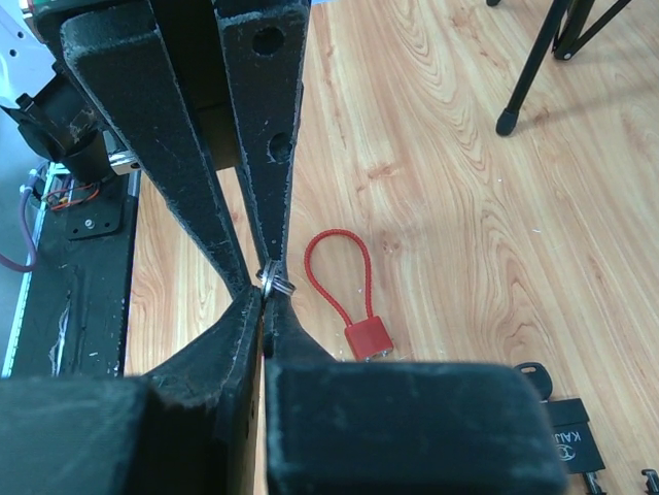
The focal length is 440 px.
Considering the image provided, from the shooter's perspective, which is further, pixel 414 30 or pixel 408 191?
pixel 414 30

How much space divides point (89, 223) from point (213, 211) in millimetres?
429

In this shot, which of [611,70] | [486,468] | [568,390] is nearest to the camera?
[486,468]

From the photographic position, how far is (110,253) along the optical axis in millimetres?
473

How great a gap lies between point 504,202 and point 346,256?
0.16 metres

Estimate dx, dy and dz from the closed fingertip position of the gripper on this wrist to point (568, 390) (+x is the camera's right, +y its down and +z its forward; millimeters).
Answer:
(209, 95, 221)

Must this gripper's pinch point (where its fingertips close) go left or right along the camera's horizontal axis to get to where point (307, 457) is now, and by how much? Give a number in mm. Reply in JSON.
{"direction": "right", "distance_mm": 20}

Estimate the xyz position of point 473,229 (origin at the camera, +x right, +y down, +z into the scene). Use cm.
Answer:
(13.7, -1.7, 44.4)

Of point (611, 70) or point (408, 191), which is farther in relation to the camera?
point (611, 70)

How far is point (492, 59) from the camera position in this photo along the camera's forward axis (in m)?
0.55

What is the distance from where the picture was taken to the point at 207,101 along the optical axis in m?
0.12

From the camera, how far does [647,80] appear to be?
19.90 inches

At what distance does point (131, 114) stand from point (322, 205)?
1.227 feet

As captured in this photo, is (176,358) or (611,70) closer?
(176,358)

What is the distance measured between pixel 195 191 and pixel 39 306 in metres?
0.43

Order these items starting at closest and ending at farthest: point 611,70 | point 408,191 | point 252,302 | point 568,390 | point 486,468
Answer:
point 486,468
point 252,302
point 568,390
point 408,191
point 611,70

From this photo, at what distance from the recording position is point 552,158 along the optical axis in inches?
18.58

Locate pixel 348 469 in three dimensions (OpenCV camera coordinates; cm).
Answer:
(0.1, 1.5, 3.0)

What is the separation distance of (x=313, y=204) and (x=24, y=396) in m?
0.45

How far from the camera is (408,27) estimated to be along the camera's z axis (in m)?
0.59

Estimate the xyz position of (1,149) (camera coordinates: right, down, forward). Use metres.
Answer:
(-0.464, -0.139, 0.575)

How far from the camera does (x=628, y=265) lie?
41.2 centimetres

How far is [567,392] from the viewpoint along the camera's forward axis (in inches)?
14.49

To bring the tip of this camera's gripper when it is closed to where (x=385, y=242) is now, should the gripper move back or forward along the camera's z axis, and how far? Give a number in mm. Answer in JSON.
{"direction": "forward", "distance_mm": 299}

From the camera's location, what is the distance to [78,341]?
1.399ft

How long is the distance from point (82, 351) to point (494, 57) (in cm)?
57.1

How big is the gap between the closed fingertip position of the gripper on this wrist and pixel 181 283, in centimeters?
33.0
